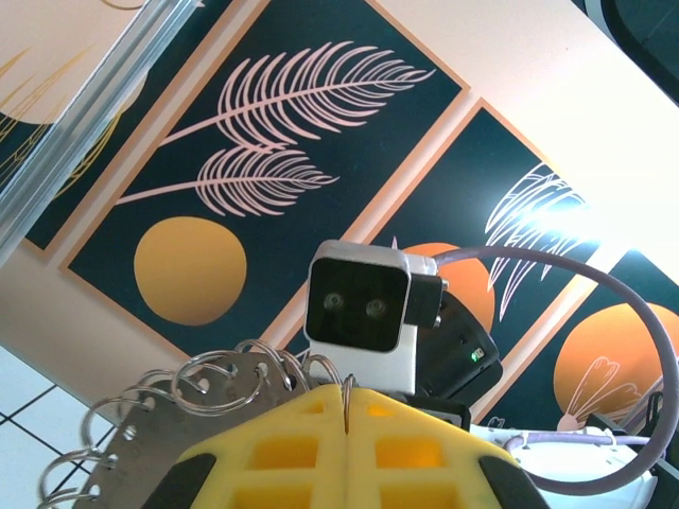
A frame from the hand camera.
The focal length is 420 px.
What's the distance to the point at (275, 172) from the camera position?
(1) 2.766 meters
(2) 1.348 meters
(3) 0.320 meters
(4) 0.657 meters
=> 4
Give the depth of the point at (346, 136) relative to the camera.
(1) 0.654 meters
(2) 0.155 meters
(3) 0.405 meters
(4) 0.251 meters
=> 1
From the point at (484, 137), how far is the point at (346, 136)?
(1) 0.117 meters
(2) 0.220 meters
=> 2
How far back from the lens is the point at (107, 276)?
(1) 1.169 meters
(2) 0.663 meters
=> 2
what depth is the point at (484, 137) at
(1) 1.447 meters
(2) 6.866 meters
(3) 3.152 meters
(4) 0.665 meters
=> 4
As seen in the photo, which lies farther from the camera: the point at (59, 311) or the point at (653, 24)?
(1) the point at (59, 311)
(2) the point at (653, 24)
=> 2
How far into the scene is the point at (272, 85), counting from the camera?
(1) 0.436 meters
(2) 0.298 meters
(3) 0.639 meters
=> 3
